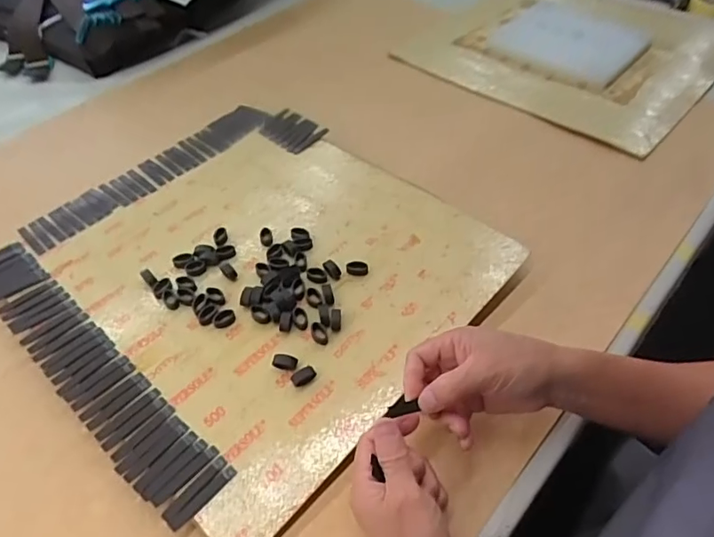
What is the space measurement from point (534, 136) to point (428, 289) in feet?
1.12

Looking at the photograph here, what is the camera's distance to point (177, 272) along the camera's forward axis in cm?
54.8

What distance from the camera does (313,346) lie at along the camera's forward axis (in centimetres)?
49.3

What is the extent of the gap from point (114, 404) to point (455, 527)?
302mm

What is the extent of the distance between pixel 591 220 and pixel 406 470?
41.3 centimetres

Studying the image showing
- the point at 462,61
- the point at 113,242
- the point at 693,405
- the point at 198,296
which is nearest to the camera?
the point at 693,405

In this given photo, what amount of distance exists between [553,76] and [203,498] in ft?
2.53

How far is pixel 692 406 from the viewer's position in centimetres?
42.0

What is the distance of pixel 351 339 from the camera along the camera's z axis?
499 millimetres

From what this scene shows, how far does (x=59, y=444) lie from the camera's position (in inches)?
18.31

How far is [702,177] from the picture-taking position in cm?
66.9

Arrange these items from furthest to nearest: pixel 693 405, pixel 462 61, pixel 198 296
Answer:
pixel 462 61 → pixel 198 296 → pixel 693 405

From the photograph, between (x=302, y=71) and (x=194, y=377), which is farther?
(x=302, y=71)

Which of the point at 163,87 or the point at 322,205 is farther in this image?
the point at 163,87

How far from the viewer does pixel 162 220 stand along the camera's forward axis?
2.039ft

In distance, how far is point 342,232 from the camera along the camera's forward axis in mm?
593

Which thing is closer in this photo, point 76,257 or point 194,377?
point 194,377

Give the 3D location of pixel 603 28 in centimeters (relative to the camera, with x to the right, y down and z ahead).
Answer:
(42.1, -41.1, 90.3)

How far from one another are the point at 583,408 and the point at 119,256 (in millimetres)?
491

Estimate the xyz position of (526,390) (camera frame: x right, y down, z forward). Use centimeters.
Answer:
(12.7, 9.2, 39.6)

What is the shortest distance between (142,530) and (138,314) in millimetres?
200

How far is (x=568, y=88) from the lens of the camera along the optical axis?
2.624 ft

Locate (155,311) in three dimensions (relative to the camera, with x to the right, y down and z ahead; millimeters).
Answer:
(-200, 43, 525)
